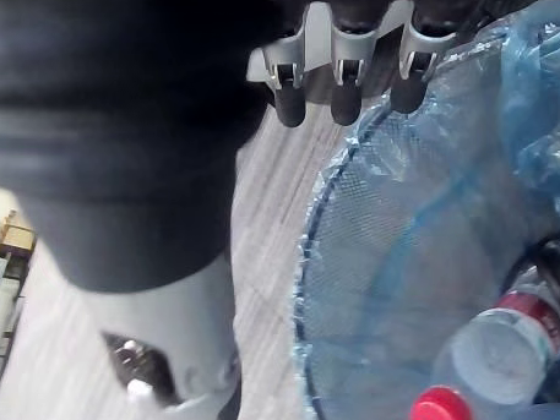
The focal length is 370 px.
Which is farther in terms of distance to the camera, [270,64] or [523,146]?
[523,146]

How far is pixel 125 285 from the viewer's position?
0.066 metres

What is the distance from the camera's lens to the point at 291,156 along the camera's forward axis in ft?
2.798

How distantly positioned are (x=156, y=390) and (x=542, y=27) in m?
0.197

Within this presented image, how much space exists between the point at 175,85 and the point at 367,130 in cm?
18.7

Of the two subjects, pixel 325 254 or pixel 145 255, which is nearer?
pixel 145 255

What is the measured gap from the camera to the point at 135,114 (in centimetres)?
5.1

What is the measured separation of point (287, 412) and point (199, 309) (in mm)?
589

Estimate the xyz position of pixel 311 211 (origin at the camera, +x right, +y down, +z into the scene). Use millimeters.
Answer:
(21, 1, 243)

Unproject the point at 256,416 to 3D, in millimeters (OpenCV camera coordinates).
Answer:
(-39, 356, 639)

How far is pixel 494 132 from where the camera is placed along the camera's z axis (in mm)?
220

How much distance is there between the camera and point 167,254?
0.064m

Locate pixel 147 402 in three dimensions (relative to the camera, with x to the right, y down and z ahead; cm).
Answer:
(-3.2, 4.7, 9.3)

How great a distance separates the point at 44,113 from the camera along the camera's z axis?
0.049 m

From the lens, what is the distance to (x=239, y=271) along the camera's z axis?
0.853m

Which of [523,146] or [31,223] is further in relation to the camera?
[523,146]

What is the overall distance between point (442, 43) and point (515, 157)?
0.156m

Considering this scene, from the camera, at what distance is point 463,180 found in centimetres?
24.9

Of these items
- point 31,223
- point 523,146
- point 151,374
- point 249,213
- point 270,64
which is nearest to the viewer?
point 31,223

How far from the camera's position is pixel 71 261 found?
0.209ft

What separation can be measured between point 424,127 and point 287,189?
1.936 ft

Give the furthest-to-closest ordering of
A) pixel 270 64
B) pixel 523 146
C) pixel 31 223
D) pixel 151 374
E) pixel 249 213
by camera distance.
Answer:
pixel 249 213
pixel 523 146
pixel 270 64
pixel 151 374
pixel 31 223

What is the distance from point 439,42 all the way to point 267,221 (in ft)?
2.373
